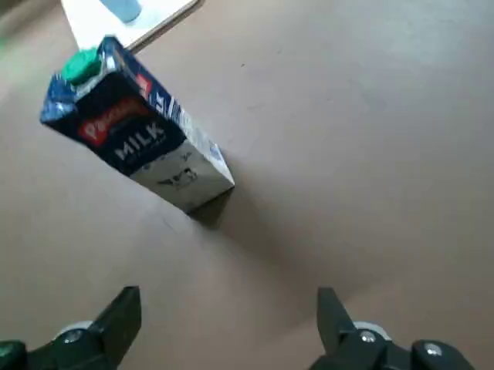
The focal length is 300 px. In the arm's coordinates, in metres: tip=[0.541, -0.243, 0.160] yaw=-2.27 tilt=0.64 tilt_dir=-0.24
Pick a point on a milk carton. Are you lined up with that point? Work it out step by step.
Milk carton: at (139, 146)
Where the gripper would land, going straight down: (290, 307)
Error right in the picture ≈ -0.097 m
Error up in the picture ≈ 0.123 m
Picture right, in the arm's axes = (cos(yaw), sin(yaw)) = (cos(-2.27), sin(-2.27)) = (-0.644, -0.765)
Picture up, in the arm's axes = (-sin(yaw), cos(yaw)) = (0.765, -0.644)
Move = error right · picture right + error up · picture up = -0.097 · (-0.644, -0.765) + 0.123 · (0.765, -0.644) = (0.157, -0.005) m
Goal = tip + move = (0.541, -0.243) + (0.157, -0.005) = (0.698, -0.248) m
Distance to move = √(0.157² + (-0.005)²) = 0.157 m
Lined up (within 0.02 m)? 0.157 ≥ 0.02, so no
